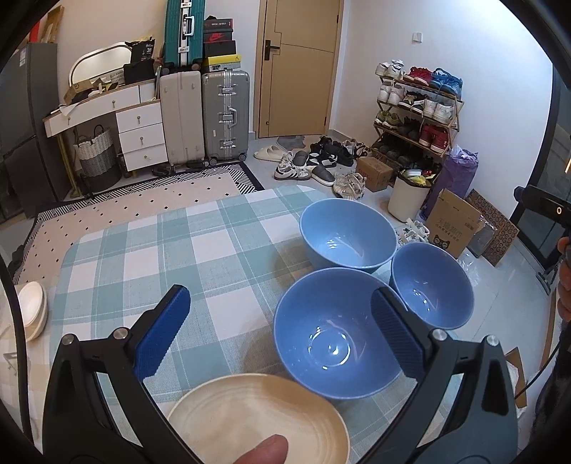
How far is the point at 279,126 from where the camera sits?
2.653 m

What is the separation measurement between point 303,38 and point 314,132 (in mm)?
1380

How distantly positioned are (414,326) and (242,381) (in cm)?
25.6

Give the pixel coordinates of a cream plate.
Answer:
(257,418)

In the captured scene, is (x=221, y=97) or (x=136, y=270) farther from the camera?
(x=221, y=97)

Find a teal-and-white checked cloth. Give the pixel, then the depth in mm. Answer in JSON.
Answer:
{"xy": [150, 257], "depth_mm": 438}

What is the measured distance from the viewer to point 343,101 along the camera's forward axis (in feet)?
8.309

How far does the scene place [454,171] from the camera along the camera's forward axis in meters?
1.231

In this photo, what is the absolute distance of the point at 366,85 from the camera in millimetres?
2041

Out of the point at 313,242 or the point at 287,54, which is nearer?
the point at 313,242

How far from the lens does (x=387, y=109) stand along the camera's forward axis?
182.1cm

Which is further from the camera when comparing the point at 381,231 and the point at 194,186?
the point at 194,186

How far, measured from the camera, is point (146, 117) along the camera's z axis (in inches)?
57.08

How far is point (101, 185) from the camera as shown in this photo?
151.2cm

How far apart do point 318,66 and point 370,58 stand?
2.287 feet

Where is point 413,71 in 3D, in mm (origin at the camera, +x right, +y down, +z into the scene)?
(1171, -1325, 1294)

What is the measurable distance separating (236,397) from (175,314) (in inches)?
9.50

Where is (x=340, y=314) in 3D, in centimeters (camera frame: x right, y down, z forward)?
(10.4, 15.4, 34.0)

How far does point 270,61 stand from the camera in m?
1.998
